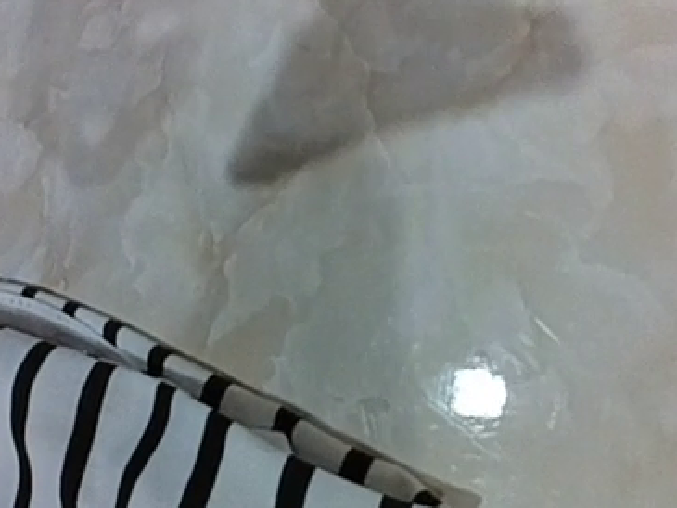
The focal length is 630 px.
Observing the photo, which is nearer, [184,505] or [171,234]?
[184,505]

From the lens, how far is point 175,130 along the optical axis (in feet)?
0.512

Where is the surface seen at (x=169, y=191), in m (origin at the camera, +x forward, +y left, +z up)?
(0.154, 0.042, 0.016)

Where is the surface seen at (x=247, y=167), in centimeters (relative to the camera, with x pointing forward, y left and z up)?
(14.4, 2.1, 2.0)

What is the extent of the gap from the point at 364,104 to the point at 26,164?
0.380ft

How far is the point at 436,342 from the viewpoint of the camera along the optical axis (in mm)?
119

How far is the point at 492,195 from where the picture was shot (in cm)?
11.8

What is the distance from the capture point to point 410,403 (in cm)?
12.0

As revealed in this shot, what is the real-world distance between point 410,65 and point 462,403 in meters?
0.070

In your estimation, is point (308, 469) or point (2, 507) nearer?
point (308, 469)

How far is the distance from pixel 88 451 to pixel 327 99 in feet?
0.315

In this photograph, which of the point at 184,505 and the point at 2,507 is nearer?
the point at 184,505

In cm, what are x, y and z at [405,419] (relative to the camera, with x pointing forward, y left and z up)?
(12.0, -1.3, -3.2)

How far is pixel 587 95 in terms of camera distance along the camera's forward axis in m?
0.113

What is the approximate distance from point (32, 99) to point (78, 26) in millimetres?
28

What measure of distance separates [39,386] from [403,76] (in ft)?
0.358

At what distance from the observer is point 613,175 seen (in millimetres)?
109

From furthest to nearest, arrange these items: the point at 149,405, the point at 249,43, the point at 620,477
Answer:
1. the point at 249,43
2. the point at 149,405
3. the point at 620,477

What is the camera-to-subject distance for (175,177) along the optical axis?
15.4 cm

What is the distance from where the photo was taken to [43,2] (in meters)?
0.194

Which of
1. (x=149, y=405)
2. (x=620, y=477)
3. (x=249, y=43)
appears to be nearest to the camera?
(x=620, y=477)

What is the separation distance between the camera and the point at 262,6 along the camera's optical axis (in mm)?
149

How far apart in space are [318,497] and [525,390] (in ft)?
0.140
